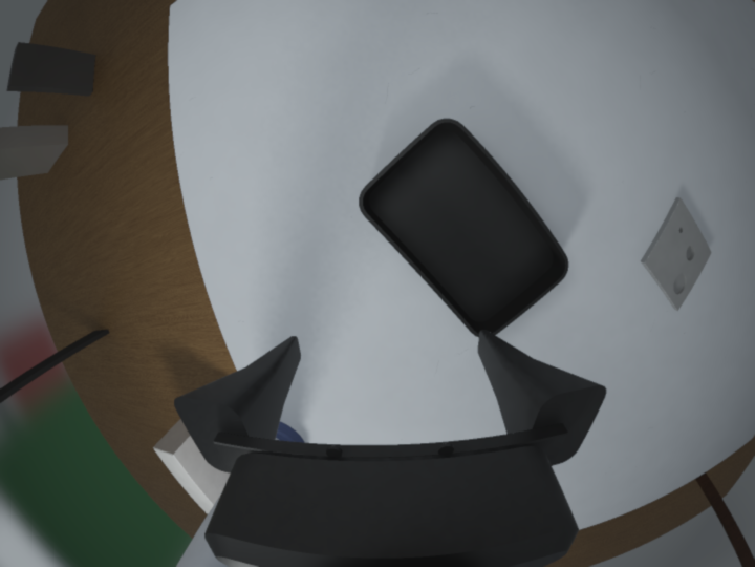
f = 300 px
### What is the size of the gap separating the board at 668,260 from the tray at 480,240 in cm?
11.5

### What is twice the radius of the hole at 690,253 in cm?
1.9

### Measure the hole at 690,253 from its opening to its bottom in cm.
0.7

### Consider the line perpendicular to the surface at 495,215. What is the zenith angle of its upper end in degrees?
0

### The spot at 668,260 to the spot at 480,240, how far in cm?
23.5

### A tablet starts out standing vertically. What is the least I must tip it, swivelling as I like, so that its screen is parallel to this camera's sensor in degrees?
70

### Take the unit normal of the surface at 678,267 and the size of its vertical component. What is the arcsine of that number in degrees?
90

